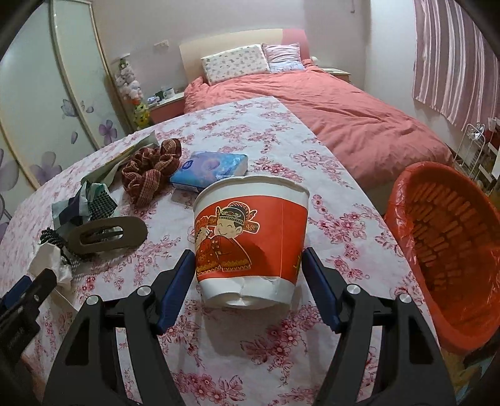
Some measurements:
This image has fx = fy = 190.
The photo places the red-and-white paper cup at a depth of 9.9 cm.
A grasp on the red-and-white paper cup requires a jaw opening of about 6.6 cm.
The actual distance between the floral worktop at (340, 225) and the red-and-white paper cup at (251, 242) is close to 8.9 cm.
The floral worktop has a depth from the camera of 14.8 cm.
